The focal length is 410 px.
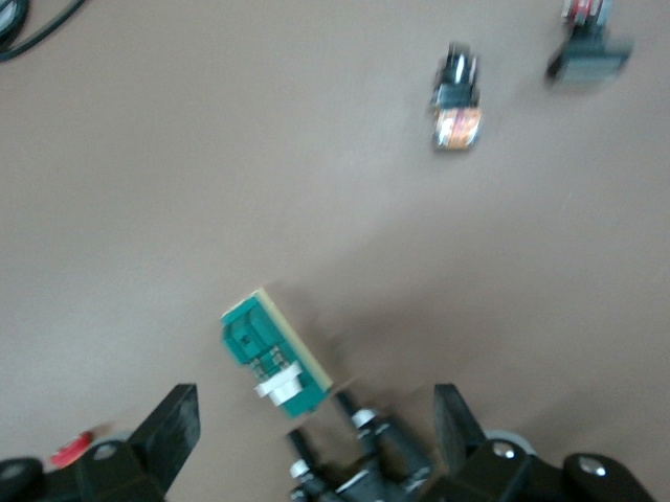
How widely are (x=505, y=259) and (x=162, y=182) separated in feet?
1.08

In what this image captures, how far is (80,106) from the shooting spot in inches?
15.46

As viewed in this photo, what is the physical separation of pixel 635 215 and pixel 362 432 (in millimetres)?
305

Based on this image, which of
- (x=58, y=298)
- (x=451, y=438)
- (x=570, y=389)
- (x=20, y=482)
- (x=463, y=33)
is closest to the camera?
(x=20, y=482)

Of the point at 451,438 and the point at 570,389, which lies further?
the point at 570,389

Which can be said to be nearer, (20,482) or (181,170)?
(20,482)

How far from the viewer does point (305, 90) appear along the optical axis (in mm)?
366

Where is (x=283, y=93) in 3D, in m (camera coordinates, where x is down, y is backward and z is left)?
(-0.145, -0.368, 0.050)

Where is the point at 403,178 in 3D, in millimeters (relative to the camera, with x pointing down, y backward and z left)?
(-67, -365, -59)

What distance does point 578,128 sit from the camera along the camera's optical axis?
0.34m

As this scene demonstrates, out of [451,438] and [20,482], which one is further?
[451,438]

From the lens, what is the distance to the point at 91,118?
1.289ft

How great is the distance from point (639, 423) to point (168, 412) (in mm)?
425

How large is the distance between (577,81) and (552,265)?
15.8 centimetres

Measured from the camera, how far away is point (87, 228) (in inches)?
16.07

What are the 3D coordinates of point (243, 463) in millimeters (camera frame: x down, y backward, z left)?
(224, -426, 100)

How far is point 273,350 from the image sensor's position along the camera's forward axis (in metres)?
0.37

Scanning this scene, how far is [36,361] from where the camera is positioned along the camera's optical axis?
1.435 ft

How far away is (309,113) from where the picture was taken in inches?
14.48

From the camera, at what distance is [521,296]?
0.37 meters

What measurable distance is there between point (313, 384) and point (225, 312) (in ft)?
0.37

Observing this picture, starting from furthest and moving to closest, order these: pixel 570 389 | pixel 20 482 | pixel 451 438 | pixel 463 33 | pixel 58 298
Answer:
pixel 58 298 > pixel 570 389 > pixel 463 33 > pixel 451 438 > pixel 20 482

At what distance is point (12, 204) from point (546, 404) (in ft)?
1.87
